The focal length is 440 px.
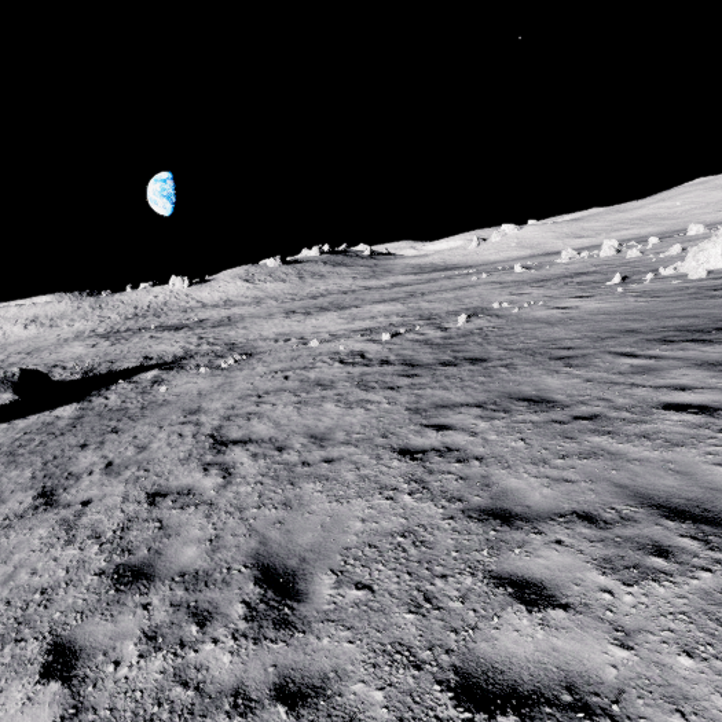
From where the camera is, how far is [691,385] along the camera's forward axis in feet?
24.9

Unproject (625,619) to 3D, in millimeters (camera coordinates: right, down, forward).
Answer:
(1953, 1922, 3261)

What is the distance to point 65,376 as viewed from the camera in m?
25.2

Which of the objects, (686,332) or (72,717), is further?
(686,332)

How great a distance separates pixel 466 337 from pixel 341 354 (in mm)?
4760

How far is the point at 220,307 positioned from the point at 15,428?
49053mm

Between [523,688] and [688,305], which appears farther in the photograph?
[688,305]

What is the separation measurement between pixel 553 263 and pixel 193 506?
43.8 metres

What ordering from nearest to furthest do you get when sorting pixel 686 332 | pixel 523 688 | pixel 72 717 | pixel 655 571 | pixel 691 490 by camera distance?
pixel 523 688, pixel 72 717, pixel 655 571, pixel 691 490, pixel 686 332

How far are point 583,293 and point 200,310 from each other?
53.9 metres

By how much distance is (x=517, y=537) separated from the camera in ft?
14.5

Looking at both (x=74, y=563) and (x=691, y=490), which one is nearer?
(x=691, y=490)

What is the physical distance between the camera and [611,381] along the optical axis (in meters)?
8.51

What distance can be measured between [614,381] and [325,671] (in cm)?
756

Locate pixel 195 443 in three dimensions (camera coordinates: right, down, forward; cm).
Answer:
(-355, 178, 932)

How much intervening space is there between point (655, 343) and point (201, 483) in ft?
34.5

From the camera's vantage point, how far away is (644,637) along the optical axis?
3.09 meters

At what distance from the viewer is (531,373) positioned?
10.00m

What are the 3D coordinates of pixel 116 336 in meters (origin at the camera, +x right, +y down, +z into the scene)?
(-26.35, -2.60, 46.76)

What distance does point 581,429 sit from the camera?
6.64 meters

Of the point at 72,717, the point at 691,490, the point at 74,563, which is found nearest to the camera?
the point at 72,717

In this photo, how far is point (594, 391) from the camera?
8154 millimetres

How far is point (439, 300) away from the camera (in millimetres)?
30249
